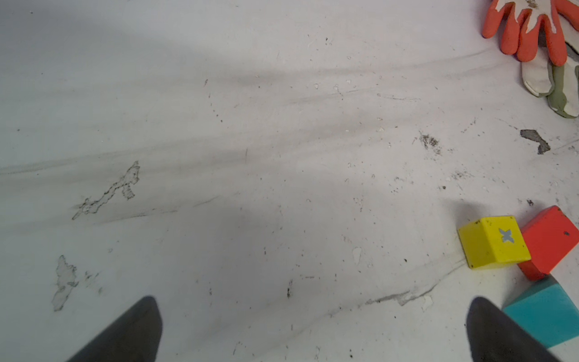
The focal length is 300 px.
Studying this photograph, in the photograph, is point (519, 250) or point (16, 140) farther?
point (16, 140)

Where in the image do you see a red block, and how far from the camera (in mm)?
(552,239), 226 mm

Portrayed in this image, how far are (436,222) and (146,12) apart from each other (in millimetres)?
310

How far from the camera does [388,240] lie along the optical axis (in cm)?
22.7

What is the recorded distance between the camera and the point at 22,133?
22.6 centimetres

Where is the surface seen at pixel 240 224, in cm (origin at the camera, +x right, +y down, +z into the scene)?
(-3.2, 2.7, 22.0)

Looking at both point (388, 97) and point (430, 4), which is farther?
point (430, 4)

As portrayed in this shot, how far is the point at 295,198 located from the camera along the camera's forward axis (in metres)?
0.231

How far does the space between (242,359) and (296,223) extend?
0.081 metres

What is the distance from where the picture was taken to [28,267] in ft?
0.647

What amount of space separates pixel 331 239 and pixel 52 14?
0.967ft

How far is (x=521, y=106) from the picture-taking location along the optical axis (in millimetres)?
301

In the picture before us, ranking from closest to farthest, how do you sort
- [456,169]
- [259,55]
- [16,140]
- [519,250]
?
1. [519,250]
2. [16,140]
3. [456,169]
4. [259,55]

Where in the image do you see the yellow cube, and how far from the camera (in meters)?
[493, 241], 0.204 meters

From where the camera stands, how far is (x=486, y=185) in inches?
10.09

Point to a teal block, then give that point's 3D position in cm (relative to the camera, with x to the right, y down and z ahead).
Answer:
(546, 316), at (17.2, 8.4, 20.1)

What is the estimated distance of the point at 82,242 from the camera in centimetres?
20.5

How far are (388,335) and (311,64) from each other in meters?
0.218

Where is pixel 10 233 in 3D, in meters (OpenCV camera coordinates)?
(-0.164, 0.027, 0.203)

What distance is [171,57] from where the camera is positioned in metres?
0.268
